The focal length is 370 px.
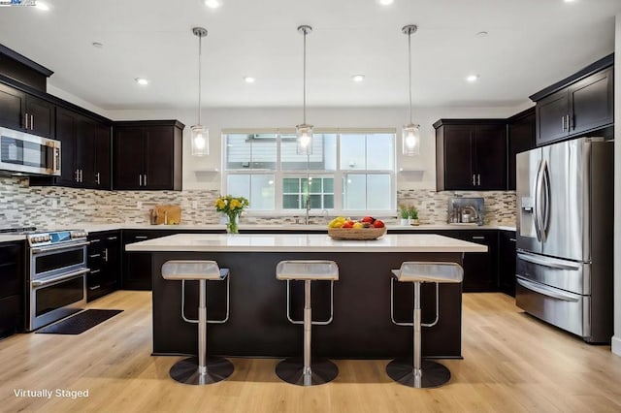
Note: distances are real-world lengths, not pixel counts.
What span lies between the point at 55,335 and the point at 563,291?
4.60m

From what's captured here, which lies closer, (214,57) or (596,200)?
(596,200)

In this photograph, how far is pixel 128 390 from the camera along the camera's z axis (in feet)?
7.73

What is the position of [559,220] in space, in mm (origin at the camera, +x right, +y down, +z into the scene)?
(2287, 129, 3436)

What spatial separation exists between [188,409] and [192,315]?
0.86 metres

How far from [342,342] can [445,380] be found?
2.49 feet

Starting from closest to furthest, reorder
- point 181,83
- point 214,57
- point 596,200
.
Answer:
point 596,200, point 214,57, point 181,83

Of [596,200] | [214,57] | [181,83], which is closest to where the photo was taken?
[596,200]

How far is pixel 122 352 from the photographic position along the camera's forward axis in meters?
2.96

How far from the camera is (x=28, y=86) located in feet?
12.5

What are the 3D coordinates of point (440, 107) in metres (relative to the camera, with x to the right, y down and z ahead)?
(1.95, -1.50, 5.64)

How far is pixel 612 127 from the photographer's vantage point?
3252mm

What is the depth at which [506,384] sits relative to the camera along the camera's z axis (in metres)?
2.45

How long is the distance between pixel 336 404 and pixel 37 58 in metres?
4.29

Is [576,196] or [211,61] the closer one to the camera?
[576,196]

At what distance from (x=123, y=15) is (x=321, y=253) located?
2.44 metres

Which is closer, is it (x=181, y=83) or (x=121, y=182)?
(x=181, y=83)

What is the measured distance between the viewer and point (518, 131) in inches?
201

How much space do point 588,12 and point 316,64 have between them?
2.34 metres

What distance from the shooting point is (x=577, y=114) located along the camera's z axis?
3.57m

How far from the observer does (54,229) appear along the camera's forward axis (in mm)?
4152

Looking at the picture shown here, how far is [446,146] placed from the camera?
5379 mm

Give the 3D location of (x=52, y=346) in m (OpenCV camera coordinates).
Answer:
(-2.14, 1.16, 3.10)
